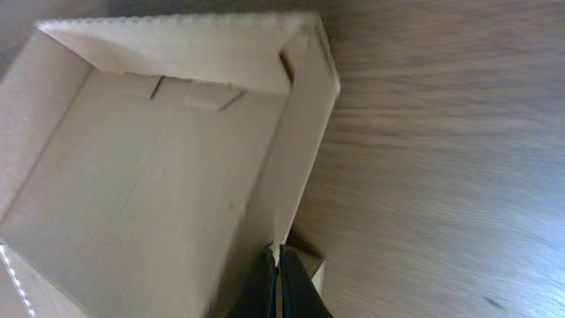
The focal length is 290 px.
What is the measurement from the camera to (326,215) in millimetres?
165

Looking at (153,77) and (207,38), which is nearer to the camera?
(207,38)

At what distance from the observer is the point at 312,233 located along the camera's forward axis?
17.6 cm

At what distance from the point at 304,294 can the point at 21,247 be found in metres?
0.19

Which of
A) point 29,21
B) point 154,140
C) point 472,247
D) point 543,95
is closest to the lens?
point 543,95

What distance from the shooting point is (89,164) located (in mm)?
172

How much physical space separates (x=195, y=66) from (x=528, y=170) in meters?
0.16

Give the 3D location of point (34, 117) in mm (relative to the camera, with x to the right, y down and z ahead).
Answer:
(-168, -27, 195)

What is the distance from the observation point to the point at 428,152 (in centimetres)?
12.5

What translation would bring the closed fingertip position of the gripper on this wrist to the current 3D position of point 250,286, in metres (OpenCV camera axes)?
(-0.007, -0.004, -0.027)

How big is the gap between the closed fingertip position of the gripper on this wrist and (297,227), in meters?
0.09

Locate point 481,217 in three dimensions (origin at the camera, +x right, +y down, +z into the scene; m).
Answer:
(0.087, 0.026, 0.122)

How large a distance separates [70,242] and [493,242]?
21.1 cm

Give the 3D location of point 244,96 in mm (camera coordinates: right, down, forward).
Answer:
(-18, -31, 144)

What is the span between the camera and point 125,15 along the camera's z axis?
0.653 ft

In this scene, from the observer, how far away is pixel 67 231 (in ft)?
0.52

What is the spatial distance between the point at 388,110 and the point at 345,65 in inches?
1.12

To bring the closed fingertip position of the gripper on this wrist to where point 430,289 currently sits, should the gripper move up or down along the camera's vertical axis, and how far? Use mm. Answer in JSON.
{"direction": "down", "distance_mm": 33}

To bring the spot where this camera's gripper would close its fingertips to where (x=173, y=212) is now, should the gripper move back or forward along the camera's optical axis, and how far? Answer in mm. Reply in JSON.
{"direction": "forward", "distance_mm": 40}

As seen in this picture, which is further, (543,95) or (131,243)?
(131,243)

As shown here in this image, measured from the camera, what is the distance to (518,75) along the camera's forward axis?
0.10 meters

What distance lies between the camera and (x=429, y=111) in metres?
0.12

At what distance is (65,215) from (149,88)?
0.09 metres

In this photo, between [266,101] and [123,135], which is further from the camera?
[123,135]

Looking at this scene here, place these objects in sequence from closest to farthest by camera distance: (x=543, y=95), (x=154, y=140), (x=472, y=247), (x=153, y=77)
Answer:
1. (x=543, y=95)
2. (x=472, y=247)
3. (x=154, y=140)
4. (x=153, y=77)

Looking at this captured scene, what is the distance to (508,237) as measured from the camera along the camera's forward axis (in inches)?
4.71

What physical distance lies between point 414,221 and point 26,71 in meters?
0.26
